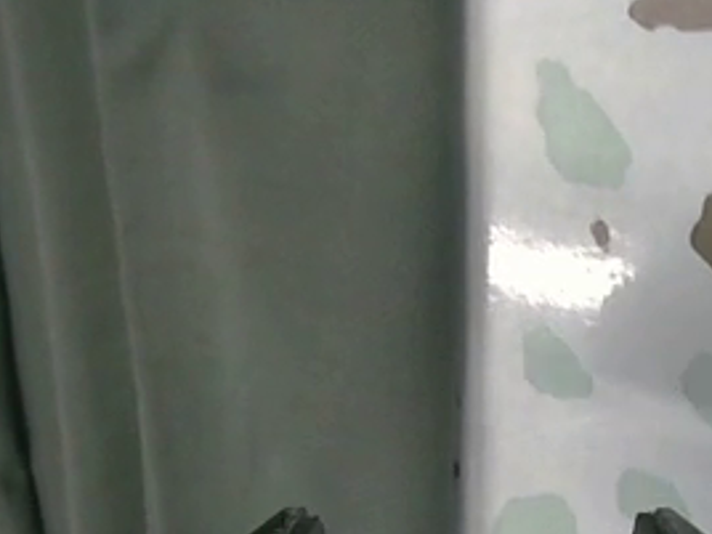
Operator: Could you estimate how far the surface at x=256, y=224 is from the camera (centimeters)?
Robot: About 19.6 centimeters.
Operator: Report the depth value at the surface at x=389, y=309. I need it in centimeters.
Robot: Close to 18.7 centimeters.
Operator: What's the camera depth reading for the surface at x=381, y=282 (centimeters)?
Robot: The surface at x=381, y=282 sits about 18.6 centimeters away.
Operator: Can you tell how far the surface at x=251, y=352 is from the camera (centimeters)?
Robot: Roughly 20.5 centimeters.
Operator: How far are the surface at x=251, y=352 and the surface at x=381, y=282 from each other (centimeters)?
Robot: Approximately 3.4 centimeters.
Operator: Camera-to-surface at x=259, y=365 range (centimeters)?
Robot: Maybe 20.6 centimeters.
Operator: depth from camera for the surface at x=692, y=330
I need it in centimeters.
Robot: 16.3 centimeters.
